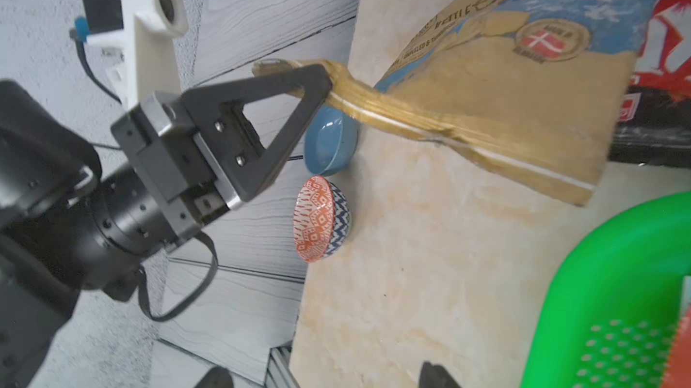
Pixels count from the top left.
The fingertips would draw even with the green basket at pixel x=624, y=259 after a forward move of 5 centimeters.
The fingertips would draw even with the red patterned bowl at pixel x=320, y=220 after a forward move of 34 centimeters.
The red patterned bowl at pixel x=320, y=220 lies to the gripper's left.
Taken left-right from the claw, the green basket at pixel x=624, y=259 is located 13 centimeters right.
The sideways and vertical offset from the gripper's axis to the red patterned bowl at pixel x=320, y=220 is 1 centimeter left and 16 centimeters down.
